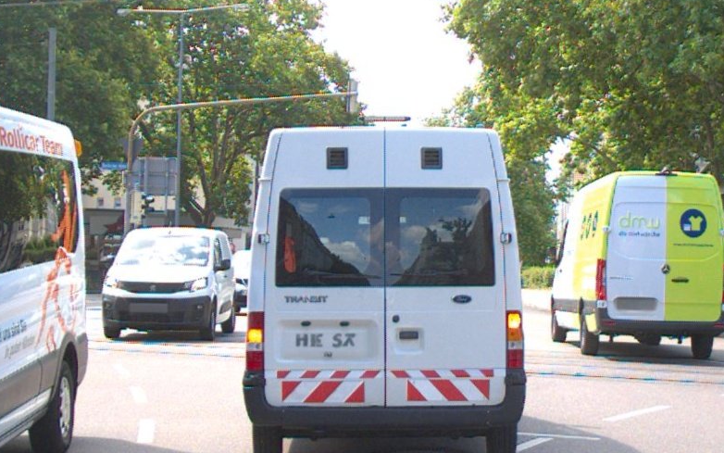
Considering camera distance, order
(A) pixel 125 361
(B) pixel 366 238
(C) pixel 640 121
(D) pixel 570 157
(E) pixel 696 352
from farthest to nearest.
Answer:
(D) pixel 570 157 → (C) pixel 640 121 → (E) pixel 696 352 → (A) pixel 125 361 → (B) pixel 366 238

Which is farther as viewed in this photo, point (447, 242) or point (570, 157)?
point (570, 157)

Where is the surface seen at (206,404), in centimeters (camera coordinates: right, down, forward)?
(-151, 166, 1468)

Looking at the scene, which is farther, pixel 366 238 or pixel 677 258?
pixel 677 258

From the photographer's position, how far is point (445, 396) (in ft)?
32.7

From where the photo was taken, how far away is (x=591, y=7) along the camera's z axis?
3756 centimetres

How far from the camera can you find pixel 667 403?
14.9m

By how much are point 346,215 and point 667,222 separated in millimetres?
9524

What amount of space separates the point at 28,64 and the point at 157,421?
44.1 m

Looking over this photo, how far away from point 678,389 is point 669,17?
21.4 meters

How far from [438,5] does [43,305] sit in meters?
33.6

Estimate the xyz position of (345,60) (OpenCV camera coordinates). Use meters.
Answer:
(-0.85, -8.34, 79.52)

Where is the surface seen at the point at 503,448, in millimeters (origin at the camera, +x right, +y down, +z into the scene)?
(968, 1453, 10181)

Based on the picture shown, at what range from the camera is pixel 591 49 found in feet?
140

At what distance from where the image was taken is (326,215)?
12.5 metres

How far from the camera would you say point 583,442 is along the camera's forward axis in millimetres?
11901

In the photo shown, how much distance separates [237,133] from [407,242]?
67.6 m

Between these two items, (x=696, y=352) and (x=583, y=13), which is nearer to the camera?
(x=696, y=352)

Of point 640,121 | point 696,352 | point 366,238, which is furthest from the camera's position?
point 640,121

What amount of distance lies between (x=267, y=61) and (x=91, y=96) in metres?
21.1

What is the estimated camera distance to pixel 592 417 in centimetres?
1366

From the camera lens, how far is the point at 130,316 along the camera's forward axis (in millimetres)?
24405

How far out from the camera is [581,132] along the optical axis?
63.9m
